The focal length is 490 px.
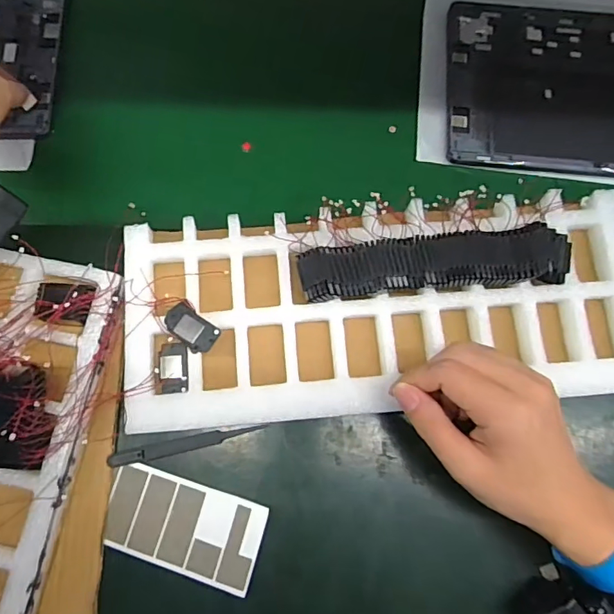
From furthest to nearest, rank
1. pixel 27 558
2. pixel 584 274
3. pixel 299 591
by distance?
pixel 584 274, pixel 299 591, pixel 27 558

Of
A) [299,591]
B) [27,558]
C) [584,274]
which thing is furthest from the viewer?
[584,274]

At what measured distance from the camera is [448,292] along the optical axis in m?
0.363

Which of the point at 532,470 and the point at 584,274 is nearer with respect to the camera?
the point at 532,470

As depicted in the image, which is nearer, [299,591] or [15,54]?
[299,591]

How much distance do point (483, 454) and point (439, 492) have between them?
0.073 metres

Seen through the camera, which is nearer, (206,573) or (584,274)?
(206,573)

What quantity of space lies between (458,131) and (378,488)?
0.302 meters

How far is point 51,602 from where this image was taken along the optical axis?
0.317m

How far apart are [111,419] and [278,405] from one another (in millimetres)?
123

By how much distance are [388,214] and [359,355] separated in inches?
4.28

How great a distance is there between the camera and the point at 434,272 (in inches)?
13.87

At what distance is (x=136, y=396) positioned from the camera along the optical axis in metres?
0.331

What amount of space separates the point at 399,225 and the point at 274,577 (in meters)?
0.263

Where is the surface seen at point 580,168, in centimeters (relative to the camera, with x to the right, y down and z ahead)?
(22.4, -11.6, 42.2)

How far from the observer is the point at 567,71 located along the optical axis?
455 mm

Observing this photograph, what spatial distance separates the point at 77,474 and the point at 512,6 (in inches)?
21.48

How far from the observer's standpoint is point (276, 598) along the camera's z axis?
34.0 centimetres

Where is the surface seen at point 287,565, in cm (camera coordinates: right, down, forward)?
(-1.6, 18.0, 34.5)

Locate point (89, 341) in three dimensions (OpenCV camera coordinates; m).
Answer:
(-0.154, 0.024, 0.330)

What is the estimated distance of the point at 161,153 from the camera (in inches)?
17.18

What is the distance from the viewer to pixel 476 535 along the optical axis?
0.352 metres

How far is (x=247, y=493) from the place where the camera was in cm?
34.8
